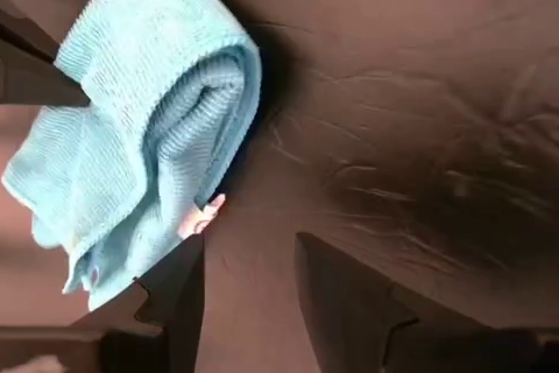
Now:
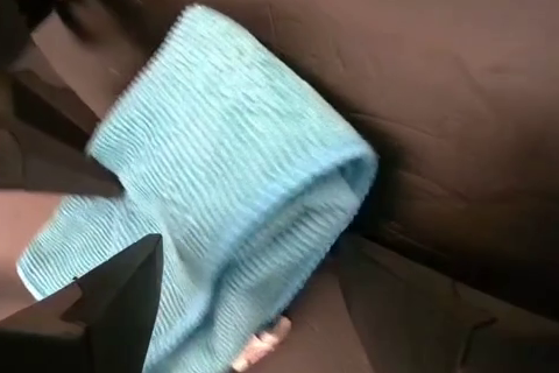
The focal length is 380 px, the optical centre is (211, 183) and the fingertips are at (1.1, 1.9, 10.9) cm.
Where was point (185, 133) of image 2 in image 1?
[120, 39]
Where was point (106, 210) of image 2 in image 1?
[74, 117]
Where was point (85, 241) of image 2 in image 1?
[58, 147]
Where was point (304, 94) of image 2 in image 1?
[205, 0]
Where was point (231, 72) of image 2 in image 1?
out of view
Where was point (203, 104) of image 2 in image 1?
[132, 16]
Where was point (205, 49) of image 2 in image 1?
out of view
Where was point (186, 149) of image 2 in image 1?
[121, 51]
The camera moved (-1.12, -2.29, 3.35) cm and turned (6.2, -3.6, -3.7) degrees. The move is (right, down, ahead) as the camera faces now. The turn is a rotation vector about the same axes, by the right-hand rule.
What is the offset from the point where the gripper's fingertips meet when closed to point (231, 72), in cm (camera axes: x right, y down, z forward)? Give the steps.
Same point in image 1: out of view, so can't triangulate
Depth by eye ≈ 11.8 cm
Right of the camera = (x - centre x) × depth / focal length = (231 - 211) × 11.8 / 380 = 0.6 cm
Down from the camera = (y - centre y) × depth / focal length = (72 - 183) × 11.8 / 380 = -3.4 cm
Offset = (right, down, depth) - fingertips = (0.6, -3.4, 11.8) - (1.1, 1.9, 10.9) = (-0.5, -5.3, 0.9) cm
If I closed now, would that point be between the fingertips? no
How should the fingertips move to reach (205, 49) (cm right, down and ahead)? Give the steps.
Same point in image 1: out of view, so can't triangulate
Depth by eye ≈ 12.3 cm
Right of the camera = (x - centre x) × depth / focal length = (205 - 211) × 12.3 / 380 = -0.2 cm
Down from the camera = (y - centre y) × depth / focal length = (49 - 183) × 12.3 / 380 = -4.3 cm
Offset = (right, down, depth) - fingertips = (-0.2, -4.3, 12.3) - (1.1, 1.9, 10.9) = (-1.3, -6.2, 1.4) cm
If I closed now, would that point be between the fingertips? no
